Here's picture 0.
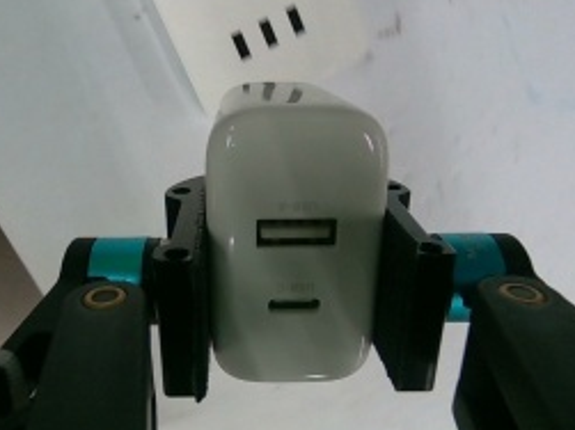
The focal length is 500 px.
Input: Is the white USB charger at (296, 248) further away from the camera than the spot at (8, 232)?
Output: no
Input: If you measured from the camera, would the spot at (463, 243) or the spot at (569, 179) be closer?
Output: spot at (463, 243)
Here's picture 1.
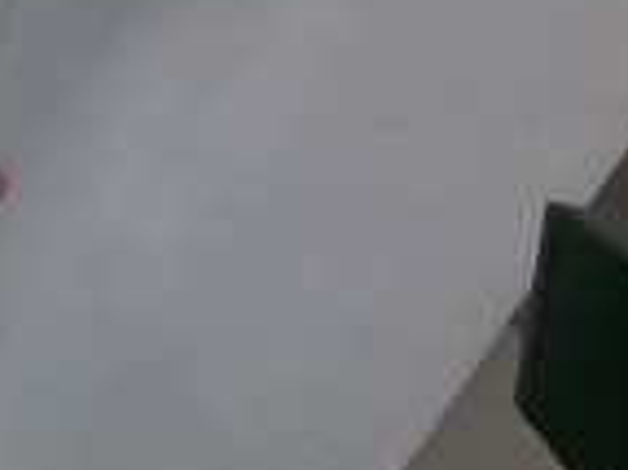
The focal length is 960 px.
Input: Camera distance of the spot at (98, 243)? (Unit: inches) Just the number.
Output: 9.8
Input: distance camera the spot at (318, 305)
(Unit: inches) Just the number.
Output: 10.6
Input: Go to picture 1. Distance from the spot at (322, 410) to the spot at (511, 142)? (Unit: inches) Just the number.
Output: 3.5
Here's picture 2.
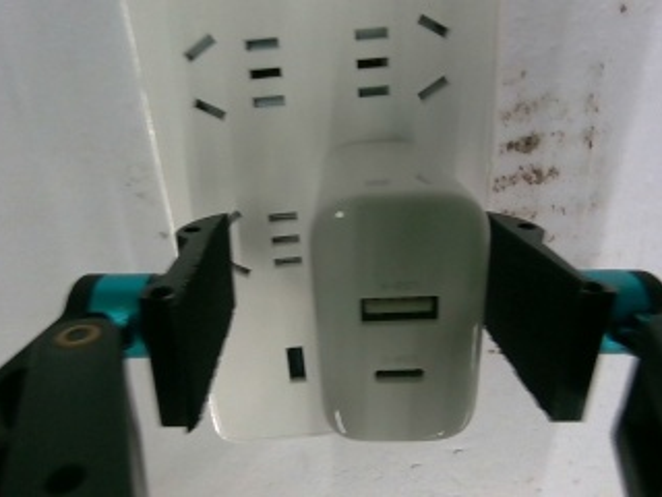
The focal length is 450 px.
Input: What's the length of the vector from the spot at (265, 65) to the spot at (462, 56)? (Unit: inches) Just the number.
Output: 1.8
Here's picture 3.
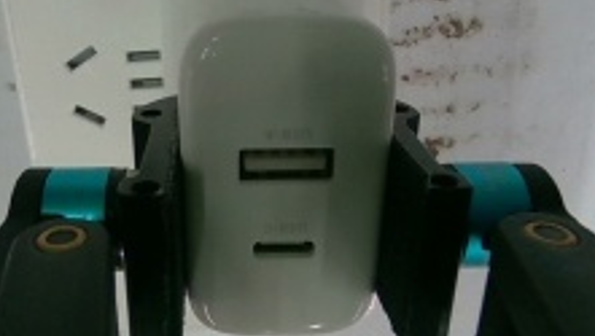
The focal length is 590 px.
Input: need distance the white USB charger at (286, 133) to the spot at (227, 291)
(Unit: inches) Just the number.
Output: 1.2
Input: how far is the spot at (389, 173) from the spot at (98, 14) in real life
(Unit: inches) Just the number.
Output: 2.8
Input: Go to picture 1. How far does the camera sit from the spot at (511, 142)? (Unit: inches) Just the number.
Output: 10.4
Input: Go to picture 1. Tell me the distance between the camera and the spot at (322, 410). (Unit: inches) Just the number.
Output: 11.0
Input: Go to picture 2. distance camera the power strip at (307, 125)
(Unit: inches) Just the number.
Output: 4.3
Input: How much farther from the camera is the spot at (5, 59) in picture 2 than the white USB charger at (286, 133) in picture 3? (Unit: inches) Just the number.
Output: 1.2
